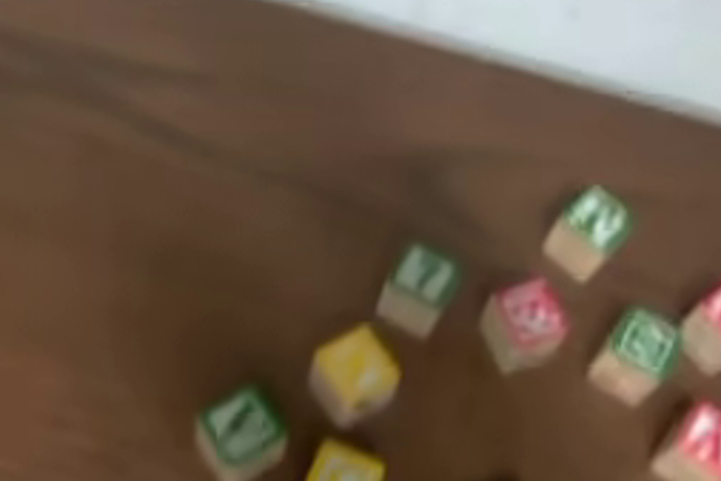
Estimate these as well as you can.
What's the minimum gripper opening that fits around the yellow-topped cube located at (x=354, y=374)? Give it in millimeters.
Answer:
38 millimeters
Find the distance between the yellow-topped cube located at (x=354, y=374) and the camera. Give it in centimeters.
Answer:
42.7 centimeters
